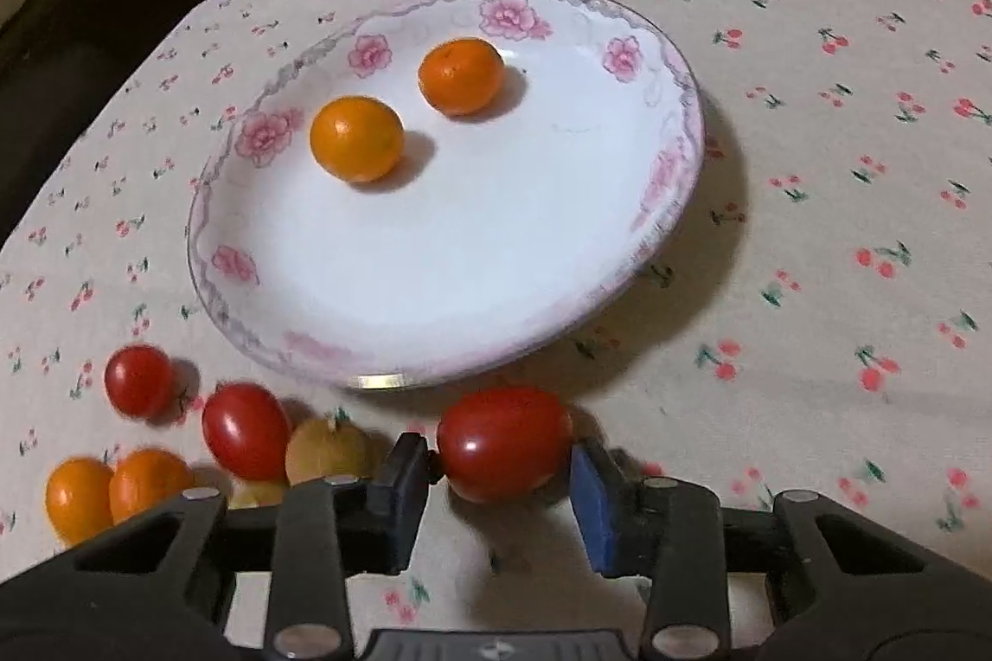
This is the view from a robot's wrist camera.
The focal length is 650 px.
Would a 2 cm slot accommodate the red tomato seen at (506,439) widthwise? Answer yes or no.
No
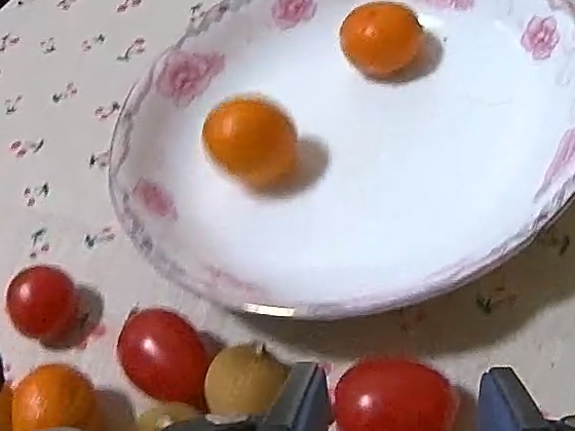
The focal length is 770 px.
Would a 8 cm slot accommodate the tangerine seen at (378,32) widthwise? Answer yes or no.
Yes
